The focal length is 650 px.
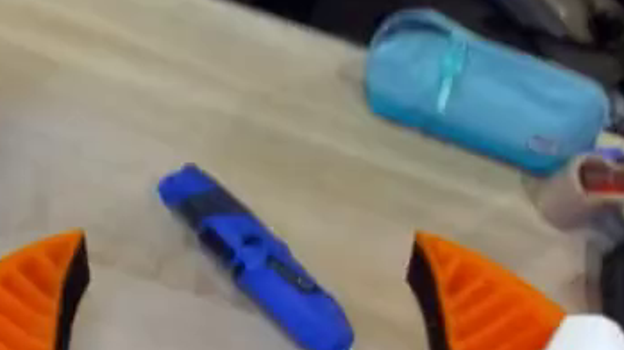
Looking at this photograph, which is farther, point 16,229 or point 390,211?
point 390,211

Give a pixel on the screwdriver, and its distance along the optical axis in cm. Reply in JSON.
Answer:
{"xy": [258, 266], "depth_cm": 50.2}

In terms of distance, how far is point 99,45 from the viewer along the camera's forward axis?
610 millimetres

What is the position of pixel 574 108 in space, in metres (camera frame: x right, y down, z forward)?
(0.241, -0.061, 0.642)

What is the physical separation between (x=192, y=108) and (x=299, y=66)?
12.3cm

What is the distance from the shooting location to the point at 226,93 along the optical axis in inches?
24.72

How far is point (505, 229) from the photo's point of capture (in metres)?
0.651

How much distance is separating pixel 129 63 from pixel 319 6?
124.2 centimetres

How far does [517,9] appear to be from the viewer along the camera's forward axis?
6.369ft

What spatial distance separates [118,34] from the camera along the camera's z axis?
0.622m

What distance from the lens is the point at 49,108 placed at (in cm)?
56.6

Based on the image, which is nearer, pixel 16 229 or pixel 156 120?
pixel 16 229

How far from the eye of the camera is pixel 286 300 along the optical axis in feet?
1.640

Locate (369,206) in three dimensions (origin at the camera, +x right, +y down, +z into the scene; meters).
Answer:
(0.052, 0.030, 0.619)

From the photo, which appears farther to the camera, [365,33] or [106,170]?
[365,33]

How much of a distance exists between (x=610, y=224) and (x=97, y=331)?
506 millimetres

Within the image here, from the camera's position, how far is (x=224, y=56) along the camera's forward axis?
2.121 feet

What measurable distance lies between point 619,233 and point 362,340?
0.302 metres

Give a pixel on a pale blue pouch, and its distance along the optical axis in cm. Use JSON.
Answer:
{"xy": [481, 91], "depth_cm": 63.4}
